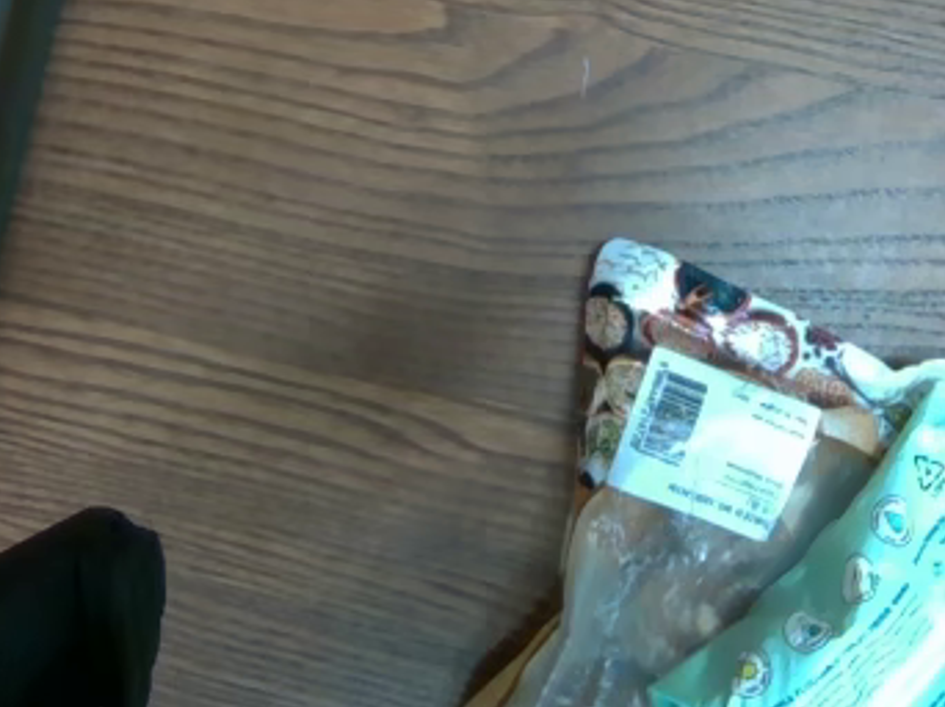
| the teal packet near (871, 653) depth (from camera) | 22.1 centimetres |
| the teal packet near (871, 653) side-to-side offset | 7.3 centimetres to the right |
